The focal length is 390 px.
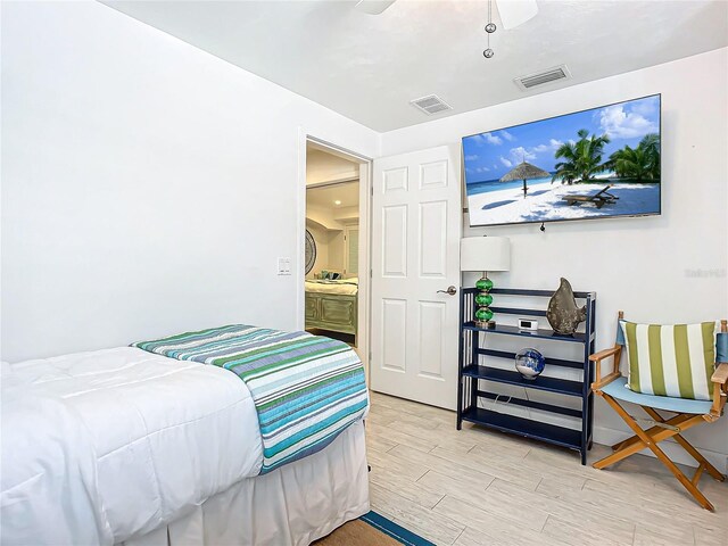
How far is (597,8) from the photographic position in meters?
1.93

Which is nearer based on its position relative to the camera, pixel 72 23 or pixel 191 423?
pixel 191 423

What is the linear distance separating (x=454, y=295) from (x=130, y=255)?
232 centimetres

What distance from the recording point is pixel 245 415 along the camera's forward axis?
1309 millimetres

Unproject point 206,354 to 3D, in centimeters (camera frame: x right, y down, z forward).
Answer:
(-64, 33, 158)

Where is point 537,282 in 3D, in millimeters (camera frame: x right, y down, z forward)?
(1313, 73, 2941)

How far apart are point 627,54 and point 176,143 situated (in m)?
2.72

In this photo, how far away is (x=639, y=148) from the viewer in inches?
92.8

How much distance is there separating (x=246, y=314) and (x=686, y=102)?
3078 mm

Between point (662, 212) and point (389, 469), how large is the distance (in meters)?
2.34

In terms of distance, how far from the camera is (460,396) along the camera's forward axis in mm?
2887

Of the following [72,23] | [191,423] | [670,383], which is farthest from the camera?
[670,383]

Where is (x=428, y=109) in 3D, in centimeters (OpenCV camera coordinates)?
(53, -135, 321)

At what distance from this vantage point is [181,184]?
88.9 inches

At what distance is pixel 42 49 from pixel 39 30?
8 centimetres

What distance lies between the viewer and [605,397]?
2285 mm

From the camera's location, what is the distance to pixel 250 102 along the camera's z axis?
8.61 feet

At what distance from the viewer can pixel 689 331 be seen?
7.31ft

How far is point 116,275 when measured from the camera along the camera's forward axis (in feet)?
6.51

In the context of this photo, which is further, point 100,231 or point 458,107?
point 458,107

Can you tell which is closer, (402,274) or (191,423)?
(191,423)

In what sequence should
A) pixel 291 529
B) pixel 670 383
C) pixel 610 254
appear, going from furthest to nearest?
pixel 610 254 > pixel 670 383 > pixel 291 529

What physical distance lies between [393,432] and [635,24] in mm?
2879
